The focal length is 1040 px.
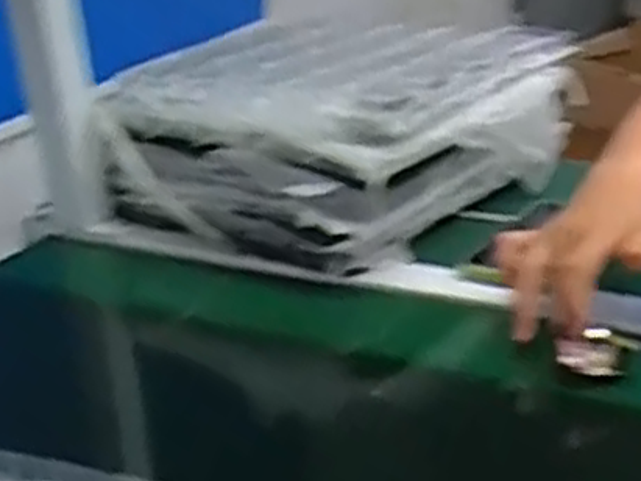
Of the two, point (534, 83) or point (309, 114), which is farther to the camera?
point (534, 83)

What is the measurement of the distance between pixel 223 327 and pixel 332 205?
155 millimetres

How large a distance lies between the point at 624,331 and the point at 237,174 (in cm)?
33.0

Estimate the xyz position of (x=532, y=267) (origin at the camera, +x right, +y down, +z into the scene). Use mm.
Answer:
(139, 18, 677)

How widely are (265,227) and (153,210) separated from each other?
11.9 centimetres

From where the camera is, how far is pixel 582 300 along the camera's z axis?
654mm

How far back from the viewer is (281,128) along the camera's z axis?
779 mm

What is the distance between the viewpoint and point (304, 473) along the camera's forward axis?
0.879 metres

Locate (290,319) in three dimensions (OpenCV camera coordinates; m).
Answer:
(-0.024, 0.064, 0.841)

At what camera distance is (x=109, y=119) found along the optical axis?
3.032ft

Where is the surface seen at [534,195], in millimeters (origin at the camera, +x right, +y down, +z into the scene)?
(187, -39, 907)

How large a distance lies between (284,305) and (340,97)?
0.566 ft

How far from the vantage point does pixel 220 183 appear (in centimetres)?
83.3

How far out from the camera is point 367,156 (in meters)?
0.783

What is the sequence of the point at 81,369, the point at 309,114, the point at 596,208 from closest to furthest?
the point at 596,208
the point at 309,114
the point at 81,369

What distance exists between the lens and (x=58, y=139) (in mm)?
893

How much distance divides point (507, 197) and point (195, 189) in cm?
28.6

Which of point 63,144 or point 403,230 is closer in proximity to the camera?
point 403,230

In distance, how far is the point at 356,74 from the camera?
87.0cm

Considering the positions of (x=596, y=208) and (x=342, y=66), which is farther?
(x=342, y=66)

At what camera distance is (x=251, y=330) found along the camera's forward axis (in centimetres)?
84.3

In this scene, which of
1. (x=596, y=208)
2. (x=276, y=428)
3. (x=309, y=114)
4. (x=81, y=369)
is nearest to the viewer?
(x=596, y=208)

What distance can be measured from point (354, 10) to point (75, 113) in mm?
1646
